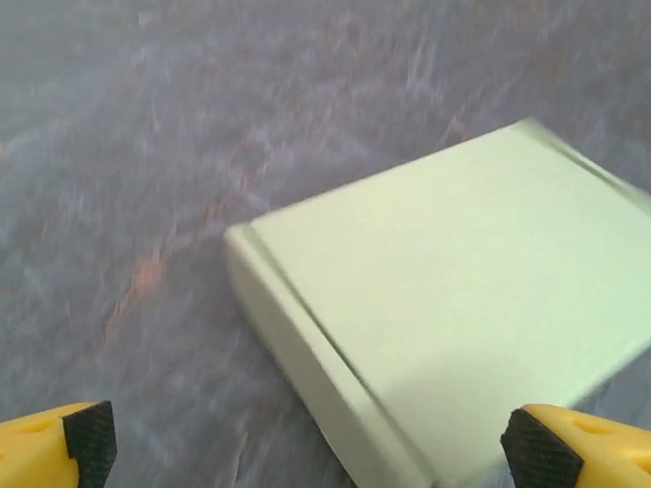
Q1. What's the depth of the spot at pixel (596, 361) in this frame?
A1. 13.9cm

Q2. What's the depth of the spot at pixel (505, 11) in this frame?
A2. 39.0cm

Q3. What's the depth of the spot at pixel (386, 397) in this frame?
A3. 12.2cm

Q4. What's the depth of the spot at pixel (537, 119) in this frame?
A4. 29.5cm

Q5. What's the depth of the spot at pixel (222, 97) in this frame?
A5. 26.3cm

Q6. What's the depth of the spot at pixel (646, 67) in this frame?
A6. 36.2cm

